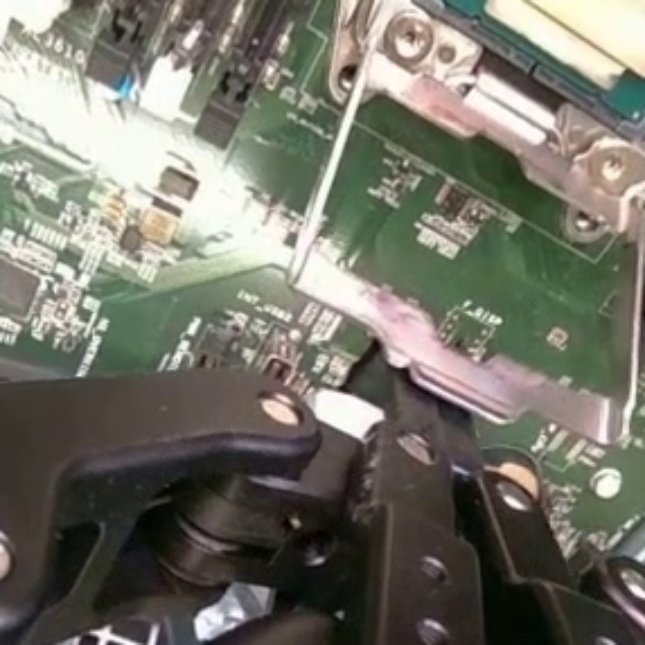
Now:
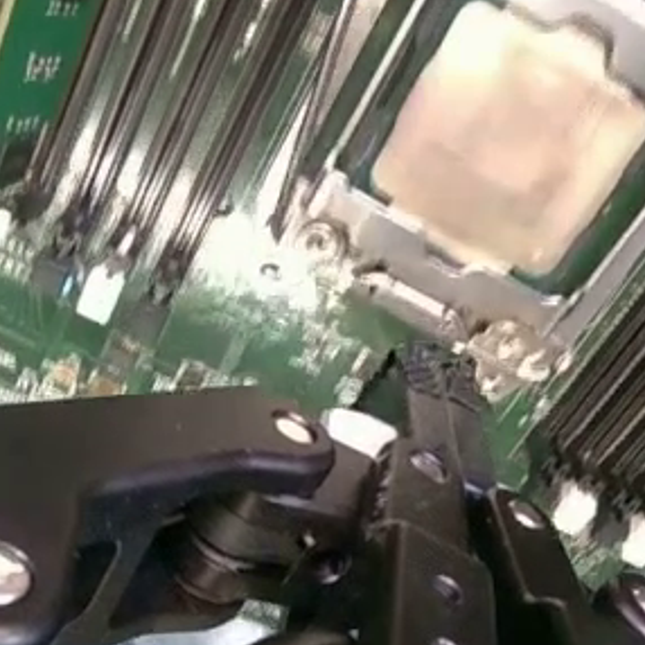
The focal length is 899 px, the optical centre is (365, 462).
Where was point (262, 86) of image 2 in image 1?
out of view
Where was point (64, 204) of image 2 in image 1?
out of view
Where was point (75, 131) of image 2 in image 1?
out of view
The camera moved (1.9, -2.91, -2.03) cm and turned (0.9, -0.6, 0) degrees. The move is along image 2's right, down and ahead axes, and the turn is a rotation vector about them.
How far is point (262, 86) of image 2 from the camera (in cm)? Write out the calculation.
Match in image 1: out of view, so can't triangulate
Depth by eye ~ 16.8 cm
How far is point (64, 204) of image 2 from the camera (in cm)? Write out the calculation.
Match in image 1: out of view, so can't triangulate
Depth by eye ~ 17.8 cm
